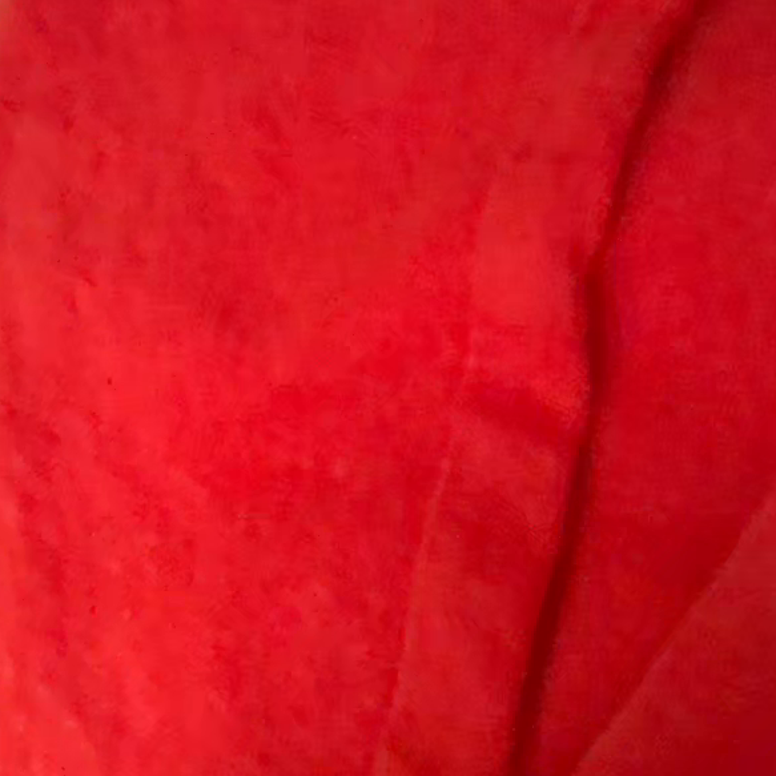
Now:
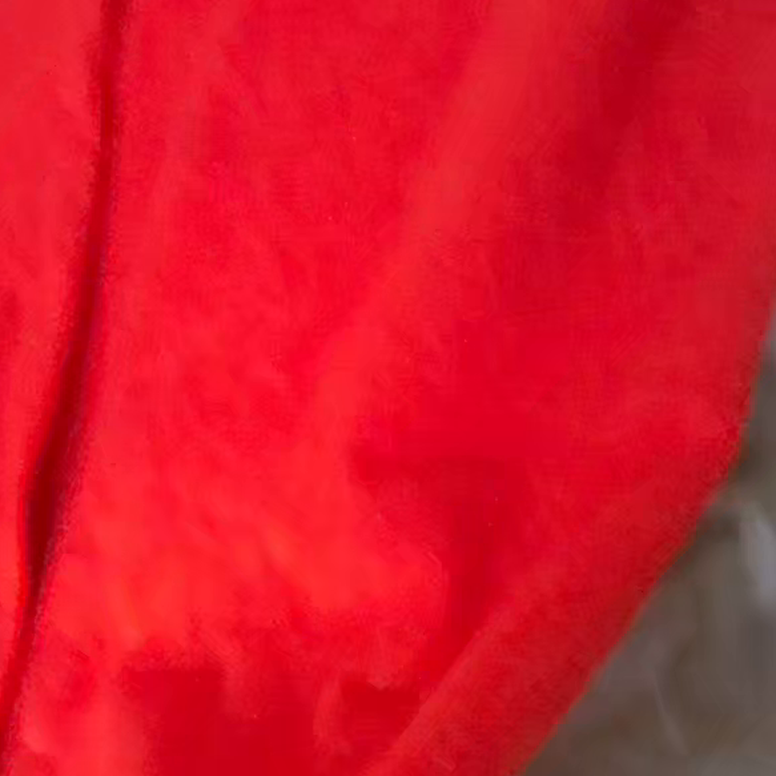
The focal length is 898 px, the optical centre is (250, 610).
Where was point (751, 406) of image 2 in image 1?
out of view
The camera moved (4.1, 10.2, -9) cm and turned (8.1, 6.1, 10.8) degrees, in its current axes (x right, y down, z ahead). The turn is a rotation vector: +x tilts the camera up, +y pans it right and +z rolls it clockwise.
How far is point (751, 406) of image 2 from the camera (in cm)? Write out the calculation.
Same point in image 1: out of view, so can't triangulate
Depth: about 13.2 cm
